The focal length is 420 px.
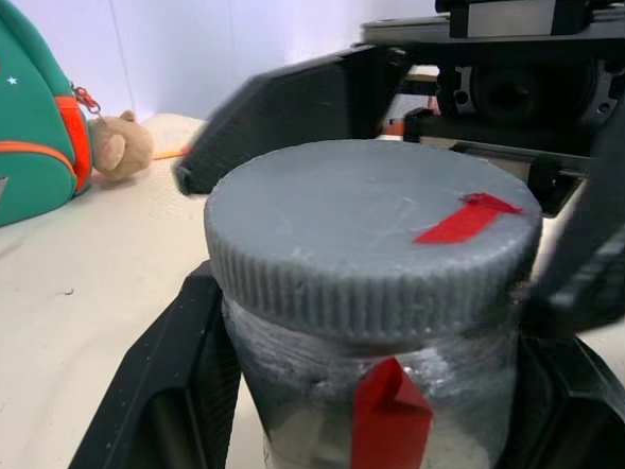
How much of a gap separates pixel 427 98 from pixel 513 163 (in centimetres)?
4.0

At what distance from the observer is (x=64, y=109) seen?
1.446 ft

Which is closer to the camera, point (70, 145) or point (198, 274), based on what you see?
point (198, 274)

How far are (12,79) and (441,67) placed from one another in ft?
1.46

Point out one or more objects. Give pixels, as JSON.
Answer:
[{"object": "jar", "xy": [372, 417]}]

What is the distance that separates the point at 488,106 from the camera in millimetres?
118

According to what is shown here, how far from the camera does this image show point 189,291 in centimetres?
7.5

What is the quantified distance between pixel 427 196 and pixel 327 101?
53 millimetres

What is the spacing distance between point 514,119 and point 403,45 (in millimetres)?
37

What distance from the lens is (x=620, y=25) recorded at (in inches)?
3.56

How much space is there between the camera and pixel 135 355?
0.06 meters

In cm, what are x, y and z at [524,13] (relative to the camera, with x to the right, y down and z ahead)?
(5.1, -5.3, 9.8)

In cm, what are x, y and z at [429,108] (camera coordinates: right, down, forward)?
(3.9, -4.2, 13.8)

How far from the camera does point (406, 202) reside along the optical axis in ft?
0.20

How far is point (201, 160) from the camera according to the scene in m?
0.08

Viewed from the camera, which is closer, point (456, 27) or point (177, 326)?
point (177, 326)

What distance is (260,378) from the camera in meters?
0.06
